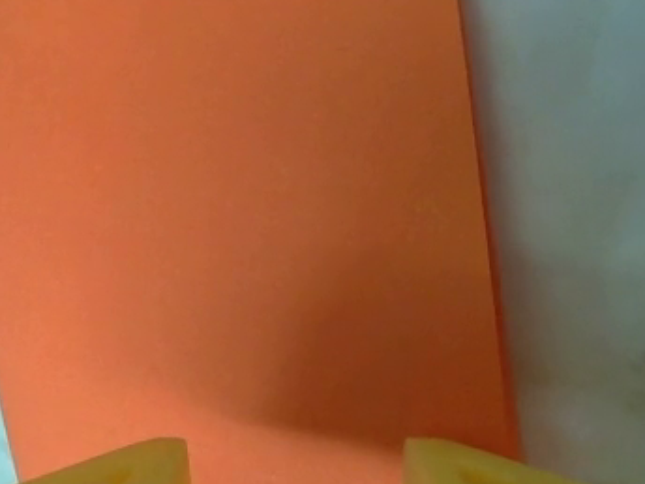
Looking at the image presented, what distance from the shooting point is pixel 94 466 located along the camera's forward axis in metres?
0.082

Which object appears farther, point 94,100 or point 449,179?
point 94,100

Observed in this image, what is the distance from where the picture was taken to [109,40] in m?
0.101

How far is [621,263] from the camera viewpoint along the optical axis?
0.082 meters

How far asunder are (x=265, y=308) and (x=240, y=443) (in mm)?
26

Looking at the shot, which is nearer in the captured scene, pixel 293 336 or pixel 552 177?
pixel 552 177

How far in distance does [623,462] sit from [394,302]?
0.108 feet

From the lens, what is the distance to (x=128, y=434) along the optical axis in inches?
5.16

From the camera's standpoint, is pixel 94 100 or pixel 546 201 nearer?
pixel 546 201

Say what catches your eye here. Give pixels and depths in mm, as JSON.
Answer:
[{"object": "sheet", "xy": [201, 111], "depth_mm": 98}]

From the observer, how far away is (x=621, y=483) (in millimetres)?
92

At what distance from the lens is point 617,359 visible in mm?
86

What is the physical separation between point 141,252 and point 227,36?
0.126 ft

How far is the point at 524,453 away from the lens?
97 mm

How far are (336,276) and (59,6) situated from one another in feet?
0.183

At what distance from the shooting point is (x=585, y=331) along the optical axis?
0.285 ft

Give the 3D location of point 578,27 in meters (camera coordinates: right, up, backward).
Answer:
(0.026, 0.022, -0.075)

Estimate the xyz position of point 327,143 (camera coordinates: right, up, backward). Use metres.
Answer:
(0.001, 0.012, -0.091)
